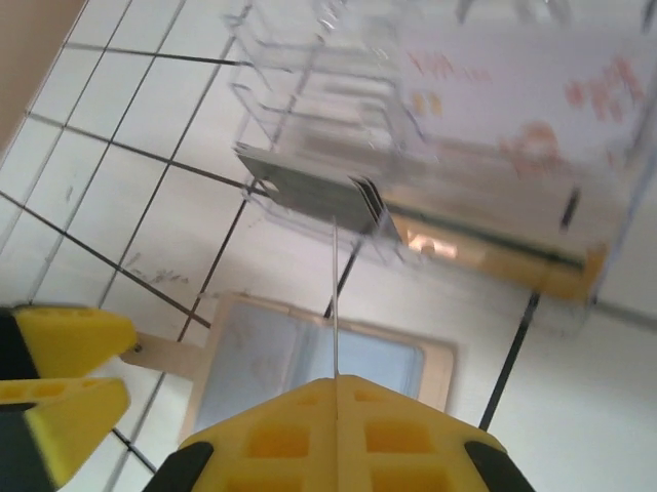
Q1. distance from camera to the thin credit card located at (336, 297) (centimetres)?
A1. 23.8 cm

Q2. The holder located at (308, 359) and the point at (570, 227): which of them is farther from the lens?
A2. The holder located at (308, 359)

Q3. Let me know the depth of the point at (415, 142). [centimetres]
A3. 24.5 cm

Q4. What's the distance from my viewpoint to the point at (618, 218) (centimetres)?
A4. 18.7 cm

Q5. Length of the straight line joining the point at (525, 395) and the thin credit card located at (336, 297) (centimetres)?
A5. 10.8 cm

Q6. Is the point at (525, 395) out past 9 cm from the camera? Yes or no?
A6. Yes

Q7. what's the real distance the holder located at (308, 359) to the point at (117, 279)
[centimetres]
A7. 19.9 cm

Q8. Under 20 cm from the camera, the point at (122, 58)? Yes or no?
A8. No

